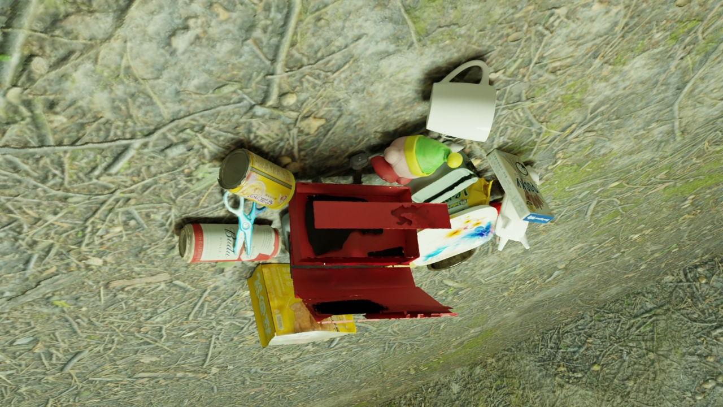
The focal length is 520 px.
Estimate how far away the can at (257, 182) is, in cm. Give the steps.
Edges: (222, 162), (291, 197)
Real size parallel to the image plane ≈ 11.8 cm
Apparent size = √((291 − 222)² + (197 − 162)²) = 77 px
Distance from the camera = focal length × real size / apparent size = 520 × 11.8 / 77 = 79.7 cm
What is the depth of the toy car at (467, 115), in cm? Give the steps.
Edges: (432, 100), (496, 100)
Real size parallel to the image plane ≈ 10.1 cm
Apparent size = 496 − 432 = 64 px
Distance from the camera = focal length × real size / apparent size = 520 × 10.1 / 64 = 82.1 cm
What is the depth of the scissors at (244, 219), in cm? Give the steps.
Edges: (225, 191), (249, 256)
Real size parallel to the image plane ≈ 11.7 cm
Apparent size = √((249 − 225)² + (256 − 191)²) = 69 px
Distance from the camera = focal length × real size / apparent size = 520 × 11.7 / 69 = 88.2 cm
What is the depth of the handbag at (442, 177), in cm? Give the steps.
Edges: (412, 201), (473, 164)
Real size parallel to the image plane ≈ 13.0 cm
Apparent size = √((473 − 412)² + (201 − 164)²) = 71 px
Distance from the camera = focal length × real size / apparent size = 520 × 13.0 / 71 = 95.2 cm
